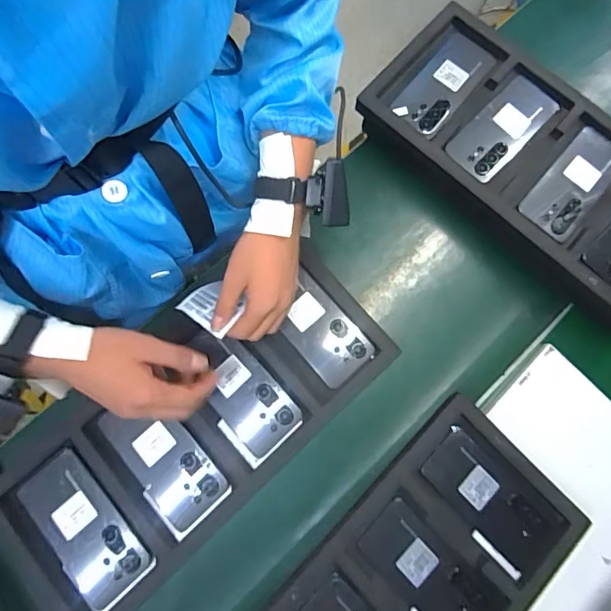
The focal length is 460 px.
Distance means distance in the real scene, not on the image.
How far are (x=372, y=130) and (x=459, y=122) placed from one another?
13.1 centimetres

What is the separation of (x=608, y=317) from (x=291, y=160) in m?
0.465

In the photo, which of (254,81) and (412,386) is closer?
(254,81)

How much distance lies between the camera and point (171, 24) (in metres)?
0.266

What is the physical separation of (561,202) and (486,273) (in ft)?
0.460

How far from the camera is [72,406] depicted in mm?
607

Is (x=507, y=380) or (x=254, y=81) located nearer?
(x=254, y=81)

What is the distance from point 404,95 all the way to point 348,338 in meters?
0.347

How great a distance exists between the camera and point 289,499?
0.658 meters

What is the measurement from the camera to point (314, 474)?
660 mm

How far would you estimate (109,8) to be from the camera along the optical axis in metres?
0.218

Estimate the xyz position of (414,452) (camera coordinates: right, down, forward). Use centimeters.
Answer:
(14.4, 18.4, 61.1)

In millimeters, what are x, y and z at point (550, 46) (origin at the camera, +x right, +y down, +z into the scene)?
(458, -483, 769)

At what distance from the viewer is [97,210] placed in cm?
42.6

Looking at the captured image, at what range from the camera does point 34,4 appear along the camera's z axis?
20.1cm

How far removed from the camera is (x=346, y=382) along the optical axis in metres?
0.601

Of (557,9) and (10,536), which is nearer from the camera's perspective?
(10,536)

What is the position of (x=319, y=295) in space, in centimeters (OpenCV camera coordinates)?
(2.1, -1.7, 61.4)

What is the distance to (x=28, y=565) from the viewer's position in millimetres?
605

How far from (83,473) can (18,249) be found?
0.297 meters

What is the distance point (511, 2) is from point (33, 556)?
184.7 cm

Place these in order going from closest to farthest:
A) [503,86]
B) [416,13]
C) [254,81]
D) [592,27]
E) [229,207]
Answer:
[254,81] → [229,207] → [503,86] → [592,27] → [416,13]

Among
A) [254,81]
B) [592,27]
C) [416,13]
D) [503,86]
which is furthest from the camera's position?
[416,13]
